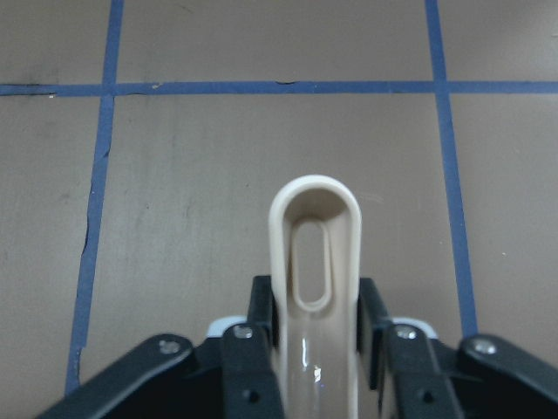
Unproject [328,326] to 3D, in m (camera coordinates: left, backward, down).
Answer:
(-0.018, -0.159, 0.047)

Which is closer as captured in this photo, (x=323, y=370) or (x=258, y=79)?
(x=323, y=370)

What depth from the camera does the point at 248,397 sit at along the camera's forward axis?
81 mm

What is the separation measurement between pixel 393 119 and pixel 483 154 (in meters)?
0.064

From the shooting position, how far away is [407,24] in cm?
30.2

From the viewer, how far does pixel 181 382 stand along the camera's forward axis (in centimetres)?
9.7

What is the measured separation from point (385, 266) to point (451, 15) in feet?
0.655

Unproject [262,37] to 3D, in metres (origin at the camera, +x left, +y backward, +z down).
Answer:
(0.015, -0.300, -0.127)

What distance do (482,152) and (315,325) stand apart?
0.606ft

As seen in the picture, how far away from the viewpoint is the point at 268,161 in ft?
0.896

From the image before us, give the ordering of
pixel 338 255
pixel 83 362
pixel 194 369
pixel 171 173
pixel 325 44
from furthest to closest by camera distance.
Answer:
pixel 325 44 → pixel 171 173 → pixel 83 362 → pixel 338 255 → pixel 194 369

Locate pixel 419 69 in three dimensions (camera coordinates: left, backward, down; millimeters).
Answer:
(-99, -291, -100)

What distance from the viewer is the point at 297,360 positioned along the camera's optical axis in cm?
16.4

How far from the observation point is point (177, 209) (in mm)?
265

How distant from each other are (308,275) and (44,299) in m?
0.164

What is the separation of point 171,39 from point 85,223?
148 millimetres

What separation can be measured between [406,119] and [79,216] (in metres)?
0.230

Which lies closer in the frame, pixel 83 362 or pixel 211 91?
pixel 83 362

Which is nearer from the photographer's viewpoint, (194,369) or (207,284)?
(194,369)

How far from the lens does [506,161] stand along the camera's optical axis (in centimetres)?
27.0

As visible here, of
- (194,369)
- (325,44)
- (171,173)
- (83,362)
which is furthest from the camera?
(325,44)

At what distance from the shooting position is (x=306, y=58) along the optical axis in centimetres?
29.5

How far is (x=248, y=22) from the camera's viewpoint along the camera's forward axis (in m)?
0.304
